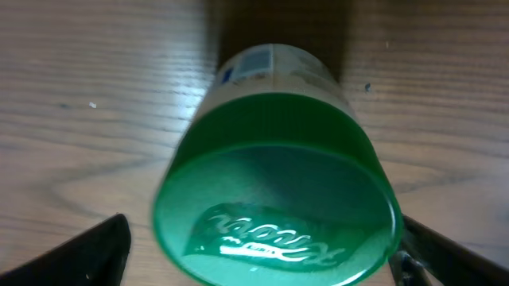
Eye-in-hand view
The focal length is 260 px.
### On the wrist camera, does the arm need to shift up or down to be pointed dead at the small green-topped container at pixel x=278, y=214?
up

